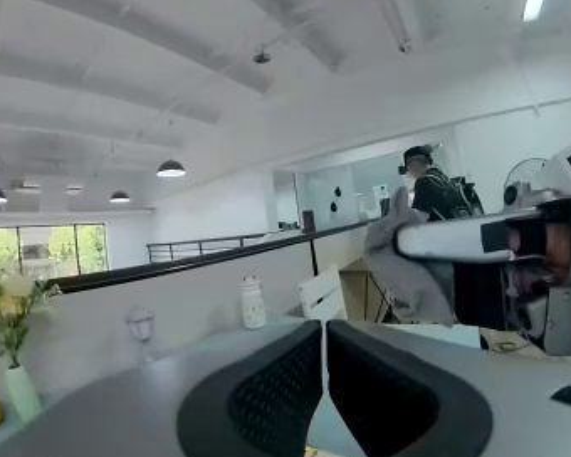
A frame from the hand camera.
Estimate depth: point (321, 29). 2761 millimeters
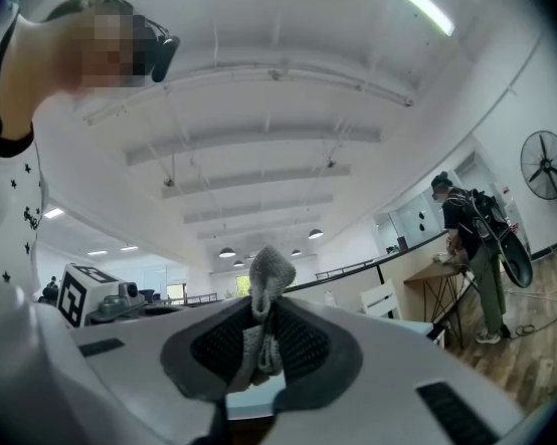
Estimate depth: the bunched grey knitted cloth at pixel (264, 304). 94 millimeters
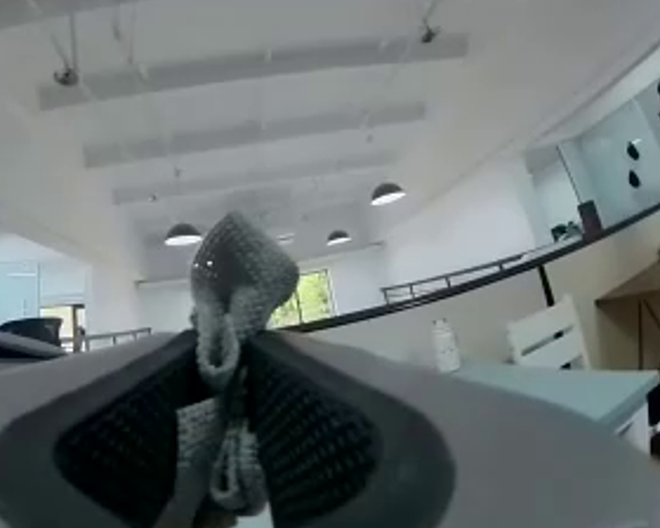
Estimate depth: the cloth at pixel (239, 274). 104 millimeters
